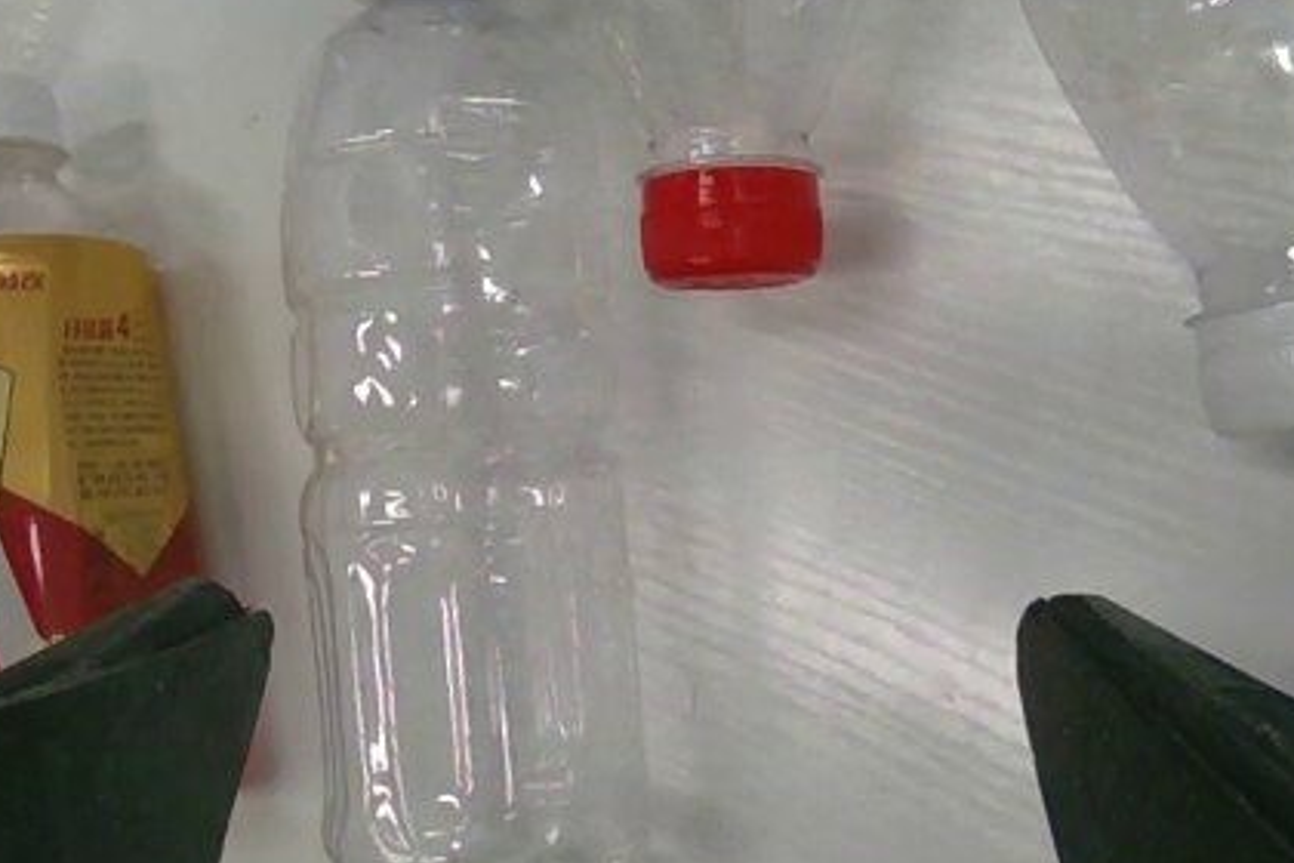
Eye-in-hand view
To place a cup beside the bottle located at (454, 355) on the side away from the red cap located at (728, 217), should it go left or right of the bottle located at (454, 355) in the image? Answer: left
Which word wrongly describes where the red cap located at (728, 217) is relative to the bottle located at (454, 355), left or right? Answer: left
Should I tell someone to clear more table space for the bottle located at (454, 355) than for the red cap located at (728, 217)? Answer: yes
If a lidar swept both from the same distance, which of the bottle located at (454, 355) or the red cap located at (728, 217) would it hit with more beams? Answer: the bottle
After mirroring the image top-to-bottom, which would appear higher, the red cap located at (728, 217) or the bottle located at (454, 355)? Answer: the bottle
